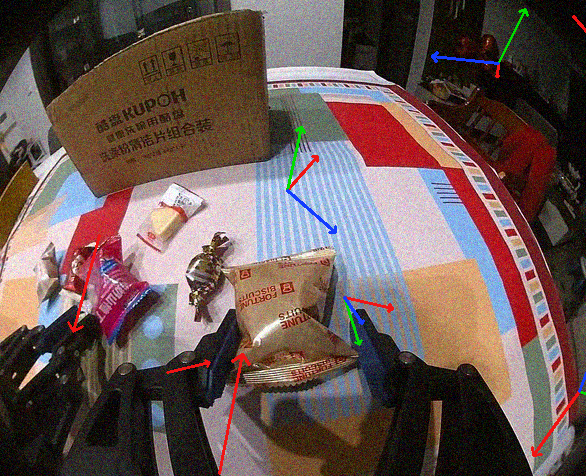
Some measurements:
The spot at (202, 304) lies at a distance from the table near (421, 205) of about 19.5 cm.
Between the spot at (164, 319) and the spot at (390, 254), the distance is 16.5 cm.
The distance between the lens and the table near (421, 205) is 18.0 cm.
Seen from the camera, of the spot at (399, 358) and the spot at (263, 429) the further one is the spot at (263, 429).
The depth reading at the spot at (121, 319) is 11.4 cm.
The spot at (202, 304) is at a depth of 13.6 cm.
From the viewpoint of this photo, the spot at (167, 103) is 13.2 cm away.
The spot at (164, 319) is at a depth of 13.0 cm.
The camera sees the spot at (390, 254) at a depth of 15.4 cm.
